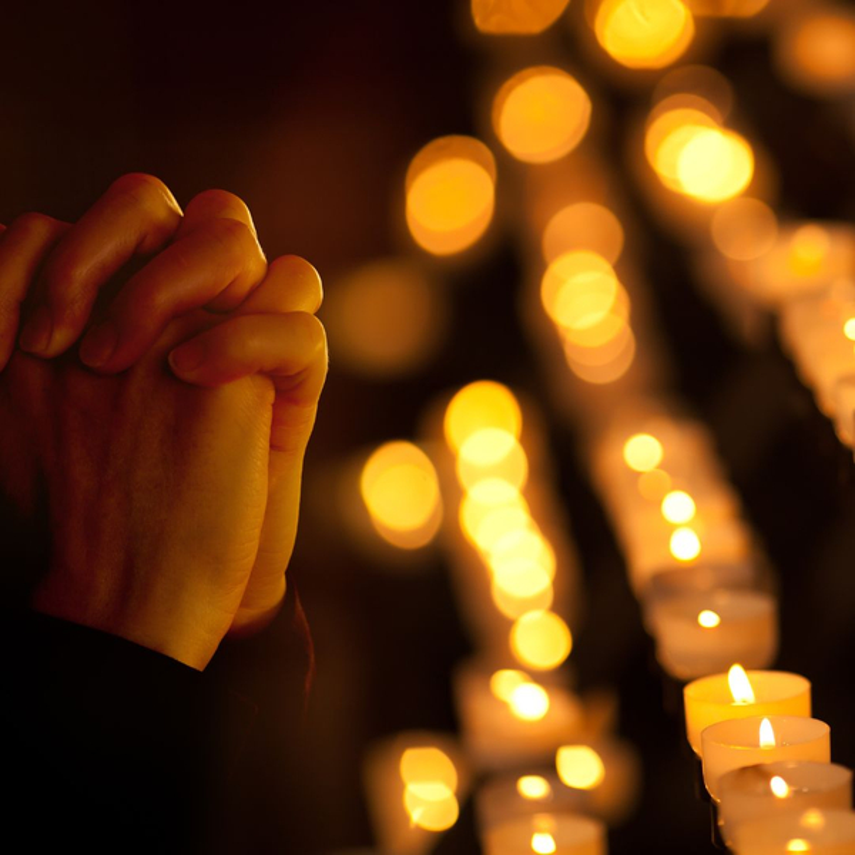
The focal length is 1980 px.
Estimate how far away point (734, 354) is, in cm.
103.8
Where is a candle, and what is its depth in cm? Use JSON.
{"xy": [513, 717], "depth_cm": 69.2}
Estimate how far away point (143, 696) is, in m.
0.55
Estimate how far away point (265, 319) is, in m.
0.54
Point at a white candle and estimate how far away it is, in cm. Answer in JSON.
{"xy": [781, 791], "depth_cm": 52.2}
